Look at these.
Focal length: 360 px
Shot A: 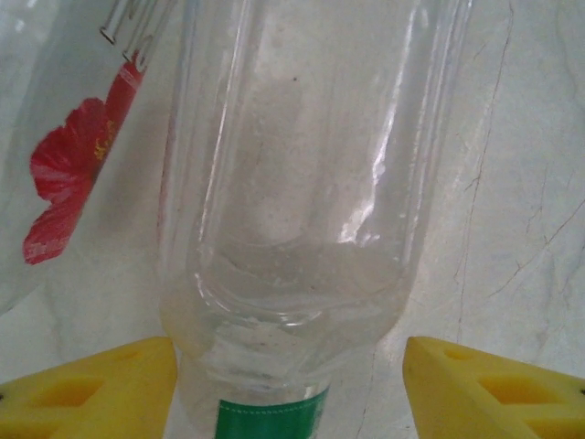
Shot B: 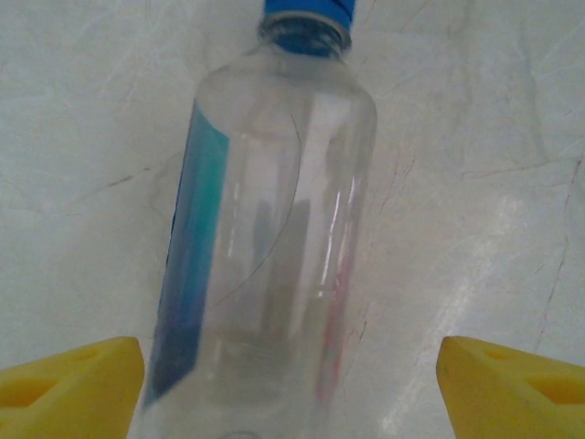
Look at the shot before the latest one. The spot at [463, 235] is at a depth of 13.2 centimeters.
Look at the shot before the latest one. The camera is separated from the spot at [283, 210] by 12.1 centimeters.
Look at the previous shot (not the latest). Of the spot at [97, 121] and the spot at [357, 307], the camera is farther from the spot at [357, 307].
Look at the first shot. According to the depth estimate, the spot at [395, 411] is 13.6 centimeters from the camera.
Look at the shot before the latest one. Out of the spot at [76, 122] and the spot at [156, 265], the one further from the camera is the spot at [156, 265].
